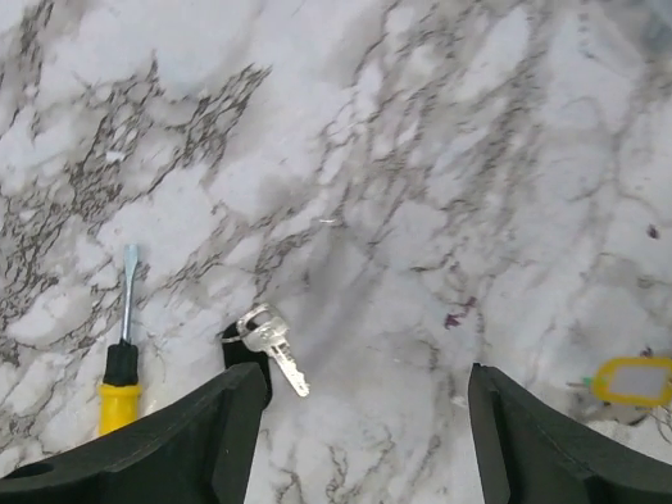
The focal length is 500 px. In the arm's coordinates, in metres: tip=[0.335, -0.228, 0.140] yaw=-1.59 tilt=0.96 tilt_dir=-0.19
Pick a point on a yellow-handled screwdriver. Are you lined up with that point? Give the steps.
Yellow-handled screwdriver: at (119, 390)
Where the gripper would land, going straight down: (320, 365)
Offset right in the image ≈ -0.095 m
Offset up in the image ≈ -0.010 m
Image right, in the arm's axes = (cos(yaw), sin(yaw)) = (cos(-1.59), sin(-1.59)) = (-0.019, -1.000)
Image up, in the arm's axes = (-sin(yaw), cos(yaw)) = (1.000, -0.019)
Move = offset right * image right + offset up * image up = -0.095 * (-0.019, -1.000) + (-0.010) * (1.000, -0.019) = (-0.008, 0.095) m
New position = tip + move = (0.335, -0.228) + (-0.008, 0.095) = (0.327, -0.133) m
Distance to move = sqrt((-0.008)^2 + 0.095^2) = 0.095 m
Lined up (within 0.02 m)? 0.095 >= 0.02, so no
